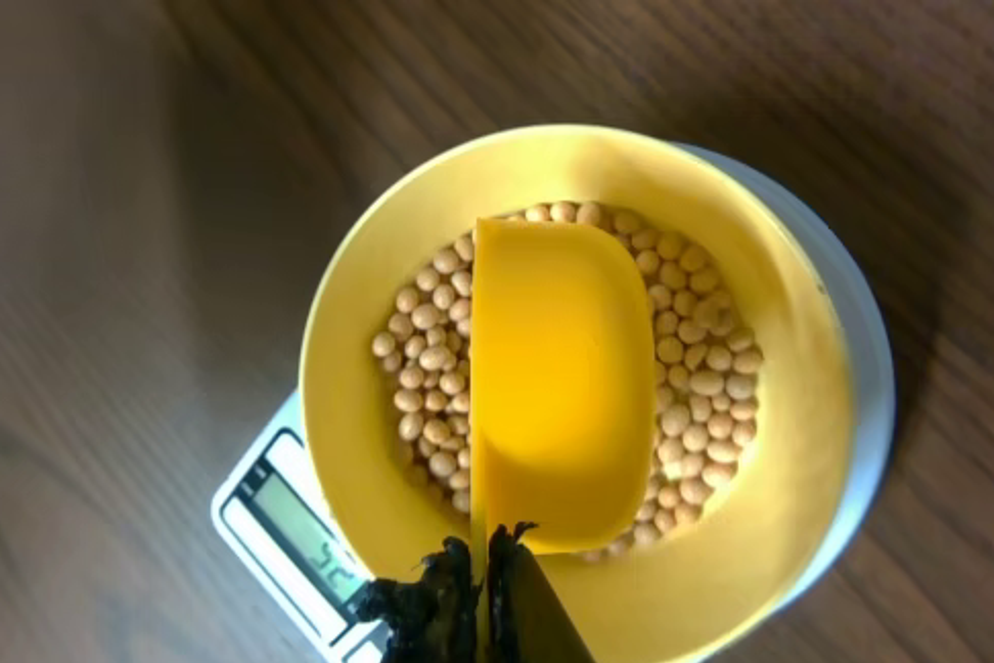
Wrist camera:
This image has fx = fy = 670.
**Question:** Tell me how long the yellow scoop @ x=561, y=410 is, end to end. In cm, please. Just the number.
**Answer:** 5.8

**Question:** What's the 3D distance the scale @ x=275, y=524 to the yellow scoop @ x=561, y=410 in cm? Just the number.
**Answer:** 17.0

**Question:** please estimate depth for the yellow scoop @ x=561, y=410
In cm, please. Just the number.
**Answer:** 11.0

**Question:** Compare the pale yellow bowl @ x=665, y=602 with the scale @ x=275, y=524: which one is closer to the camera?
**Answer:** pale yellow bowl

